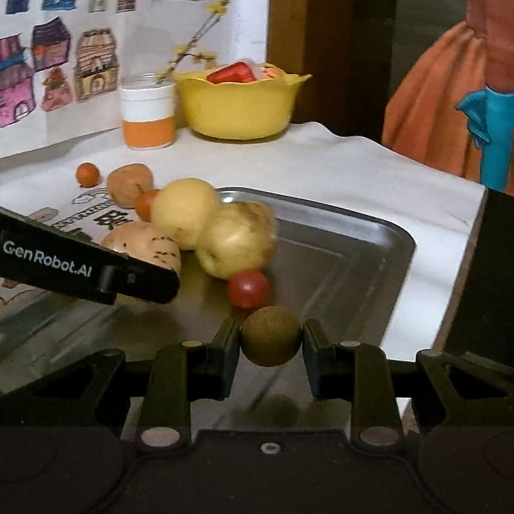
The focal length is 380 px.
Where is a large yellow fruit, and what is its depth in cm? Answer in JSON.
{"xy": [237, 240], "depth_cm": 22.9}
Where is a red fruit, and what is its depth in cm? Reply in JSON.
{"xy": [248, 290], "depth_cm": 21.9}
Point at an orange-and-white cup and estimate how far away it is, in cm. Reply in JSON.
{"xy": [145, 98], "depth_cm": 46.3}
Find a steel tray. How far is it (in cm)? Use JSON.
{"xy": [340, 265], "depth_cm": 27.4}
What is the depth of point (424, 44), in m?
0.656
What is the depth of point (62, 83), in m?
0.397
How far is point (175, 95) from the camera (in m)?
0.498
